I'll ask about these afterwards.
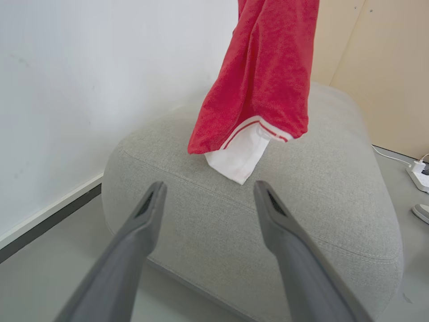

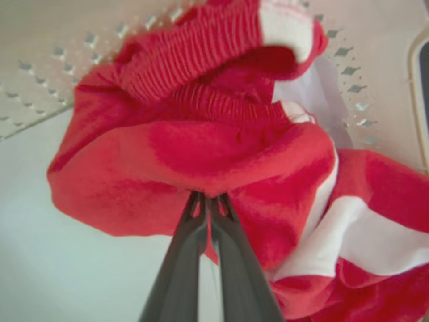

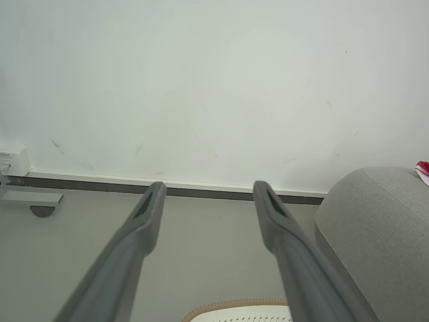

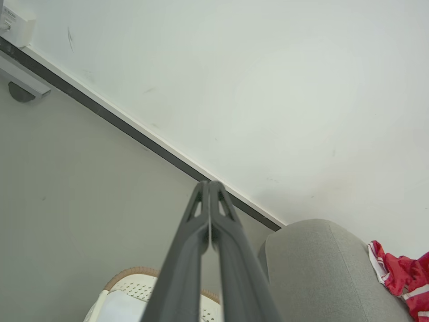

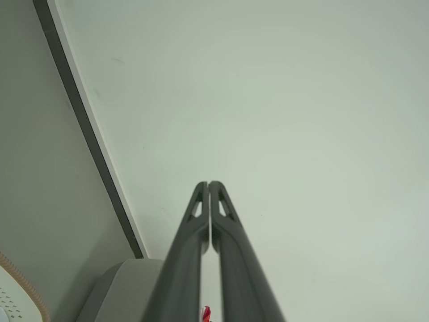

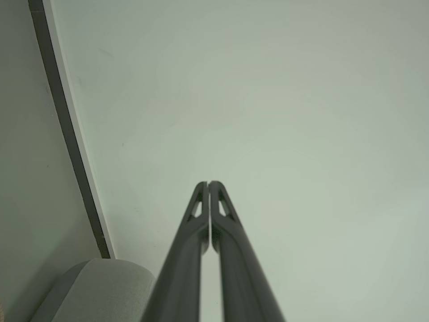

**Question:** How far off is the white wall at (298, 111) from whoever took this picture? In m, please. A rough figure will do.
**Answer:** 0.69 meters

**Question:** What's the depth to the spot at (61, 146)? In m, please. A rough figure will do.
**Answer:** 0.71 meters

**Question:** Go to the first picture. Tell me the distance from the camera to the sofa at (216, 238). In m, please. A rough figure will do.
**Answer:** 0.34 meters

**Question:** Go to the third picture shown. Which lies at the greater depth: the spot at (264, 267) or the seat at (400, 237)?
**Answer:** the spot at (264, 267)

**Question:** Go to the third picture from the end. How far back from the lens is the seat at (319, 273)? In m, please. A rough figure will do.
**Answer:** 0.56 meters

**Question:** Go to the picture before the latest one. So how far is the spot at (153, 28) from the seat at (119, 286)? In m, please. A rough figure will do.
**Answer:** 0.76 meters

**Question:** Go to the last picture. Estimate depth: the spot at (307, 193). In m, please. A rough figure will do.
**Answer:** 0.82 meters

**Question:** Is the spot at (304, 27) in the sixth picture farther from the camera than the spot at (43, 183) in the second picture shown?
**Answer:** yes

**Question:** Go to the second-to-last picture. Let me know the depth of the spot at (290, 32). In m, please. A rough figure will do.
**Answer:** 0.59 meters

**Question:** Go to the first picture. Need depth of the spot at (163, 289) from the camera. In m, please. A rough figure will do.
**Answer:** 0.51 meters

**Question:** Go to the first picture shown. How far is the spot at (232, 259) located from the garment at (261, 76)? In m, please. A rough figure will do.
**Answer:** 0.27 meters

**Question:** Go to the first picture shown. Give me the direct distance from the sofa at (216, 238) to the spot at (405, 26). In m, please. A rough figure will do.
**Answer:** 1.55 meters

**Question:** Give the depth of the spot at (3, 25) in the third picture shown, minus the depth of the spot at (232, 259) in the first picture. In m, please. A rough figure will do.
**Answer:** 0.18 meters

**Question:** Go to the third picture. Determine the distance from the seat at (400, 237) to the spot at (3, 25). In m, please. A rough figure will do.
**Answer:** 1.09 meters

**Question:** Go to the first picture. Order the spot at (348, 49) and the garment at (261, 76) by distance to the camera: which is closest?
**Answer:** the garment at (261, 76)

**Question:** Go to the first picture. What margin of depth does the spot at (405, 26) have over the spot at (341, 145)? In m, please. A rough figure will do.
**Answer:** 0.66 meters

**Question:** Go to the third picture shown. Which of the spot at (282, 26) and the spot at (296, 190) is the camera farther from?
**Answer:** the spot at (296, 190)

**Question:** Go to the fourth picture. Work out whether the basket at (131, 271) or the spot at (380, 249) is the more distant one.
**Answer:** the spot at (380, 249)

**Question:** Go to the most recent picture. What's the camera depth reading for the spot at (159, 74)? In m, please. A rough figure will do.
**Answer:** 0.64 meters

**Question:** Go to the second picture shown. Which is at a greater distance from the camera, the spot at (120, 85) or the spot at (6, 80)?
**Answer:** the spot at (120, 85)

